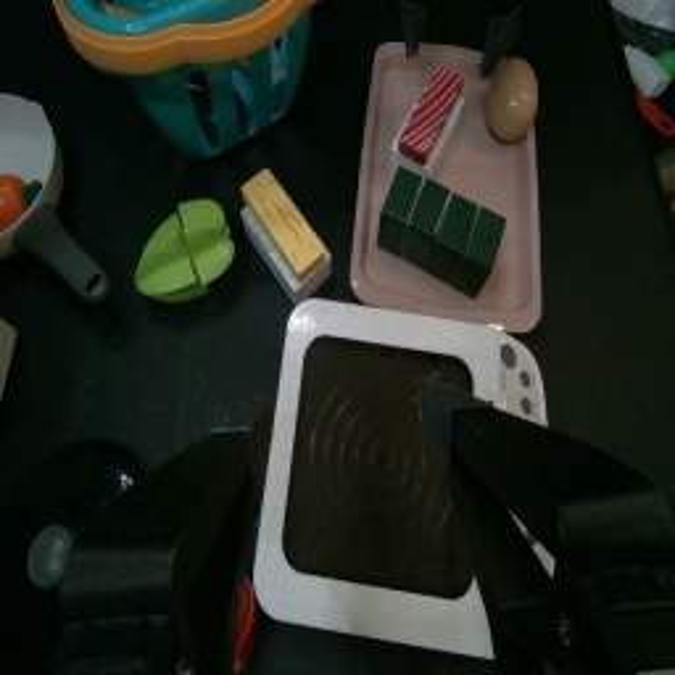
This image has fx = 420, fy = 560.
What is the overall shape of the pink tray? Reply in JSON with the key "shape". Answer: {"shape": "rectangle with rounded corners"}
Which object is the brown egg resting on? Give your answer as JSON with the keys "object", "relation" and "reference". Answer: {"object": "brown egg", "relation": "on", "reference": "pink tray"}
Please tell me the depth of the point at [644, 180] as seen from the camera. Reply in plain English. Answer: It's about 36.5 cm away.
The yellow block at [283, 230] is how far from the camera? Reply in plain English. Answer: 31.3 cm.
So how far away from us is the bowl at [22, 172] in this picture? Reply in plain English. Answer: The camera is 36.1 cm from the bowl at [22, 172].
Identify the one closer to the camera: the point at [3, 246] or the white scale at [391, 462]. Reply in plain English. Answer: The white scale at [391, 462], I think.
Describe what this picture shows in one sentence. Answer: A gripper's dark jaws reach over a toy cooktop on a black surface, surrounded by toy food, a pink tray, a teal basket with an orange rim and a white pan with a grey handle.
